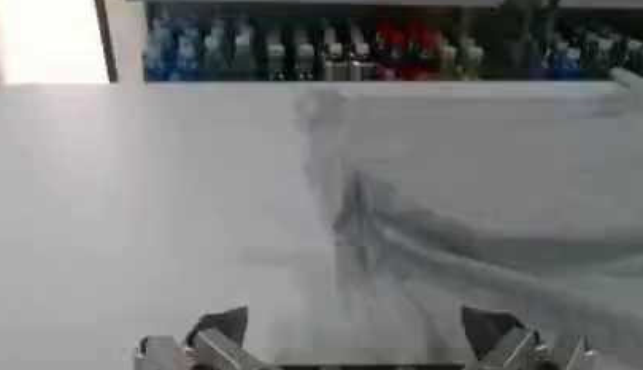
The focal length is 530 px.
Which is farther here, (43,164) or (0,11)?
(0,11)

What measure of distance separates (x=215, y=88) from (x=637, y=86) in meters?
0.431

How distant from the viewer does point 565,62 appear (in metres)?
1.331

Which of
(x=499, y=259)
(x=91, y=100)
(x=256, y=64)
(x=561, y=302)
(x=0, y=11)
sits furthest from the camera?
(x=0, y=11)

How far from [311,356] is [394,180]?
0.164 m

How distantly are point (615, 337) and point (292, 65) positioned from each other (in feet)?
3.722

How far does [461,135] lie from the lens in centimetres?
42.9

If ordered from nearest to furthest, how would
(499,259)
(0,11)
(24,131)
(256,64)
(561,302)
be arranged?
(561,302) → (499,259) → (24,131) → (256,64) → (0,11)

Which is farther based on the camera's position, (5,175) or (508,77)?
(508,77)

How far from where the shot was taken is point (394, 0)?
1.204 metres

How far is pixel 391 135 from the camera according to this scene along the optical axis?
1.394 feet

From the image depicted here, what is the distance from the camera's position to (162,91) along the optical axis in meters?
0.482

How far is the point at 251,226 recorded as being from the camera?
31.7 centimetres

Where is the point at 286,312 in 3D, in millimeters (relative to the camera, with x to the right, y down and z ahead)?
(-17, 63, 259)

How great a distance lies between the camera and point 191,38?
1.295 m

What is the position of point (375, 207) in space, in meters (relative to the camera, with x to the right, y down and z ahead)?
(0.035, 0.014, 0.337)

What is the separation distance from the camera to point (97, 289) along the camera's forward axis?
267 millimetres

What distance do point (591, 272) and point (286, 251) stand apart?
0.173 meters

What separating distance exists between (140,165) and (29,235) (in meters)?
0.091

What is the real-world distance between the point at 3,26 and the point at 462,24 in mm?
1487

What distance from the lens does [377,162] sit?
1.269 ft

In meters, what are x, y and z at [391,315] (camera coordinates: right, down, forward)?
(0.035, 0.065, 0.260)

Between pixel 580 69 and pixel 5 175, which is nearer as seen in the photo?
pixel 5 175
